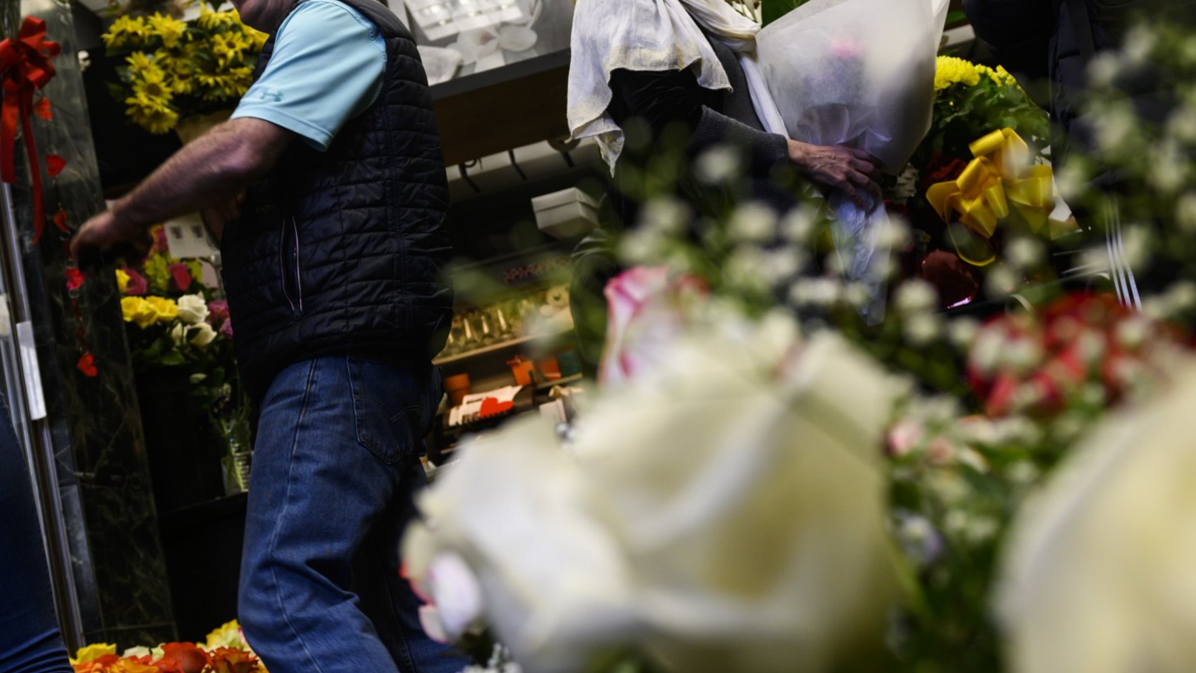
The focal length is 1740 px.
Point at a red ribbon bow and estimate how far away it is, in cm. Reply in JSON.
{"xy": [21, 102], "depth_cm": 342.2}
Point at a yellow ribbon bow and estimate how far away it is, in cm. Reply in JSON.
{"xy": [994, 193], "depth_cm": 261.1}
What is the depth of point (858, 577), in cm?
80.6
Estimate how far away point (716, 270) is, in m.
0.920
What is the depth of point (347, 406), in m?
2.309
